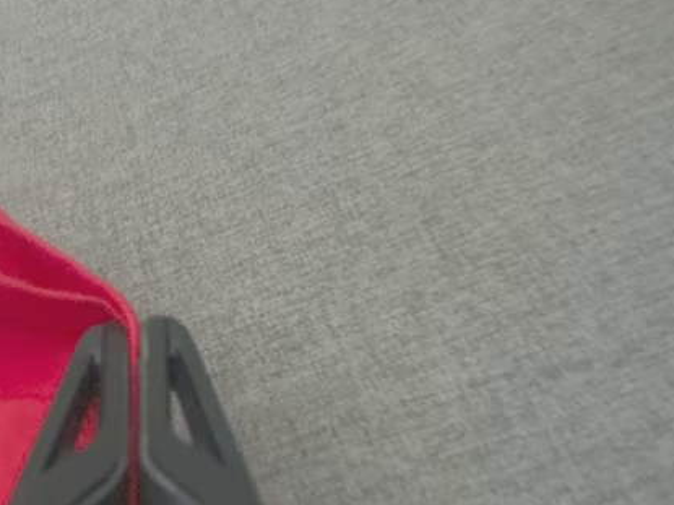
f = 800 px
Pixel x=236, y=265 has a depth from the camera of 159 mm.
For pixel x=541, y=395 versus pixel x=132, y=4, the deeper object is pixel x=132, y=4.
The distance from pixel x=132, y=4 to pixel x=432, y=483 is 158 mm.
The z-distance from the camera to pixel x=432, y=483 is 131 mm.
Going straight from pixel x=119, y=263 to pixel x=616, y=452 covers 95 mm.
Pixel x=439, y=177 has a depth from the camera of 164 mm.
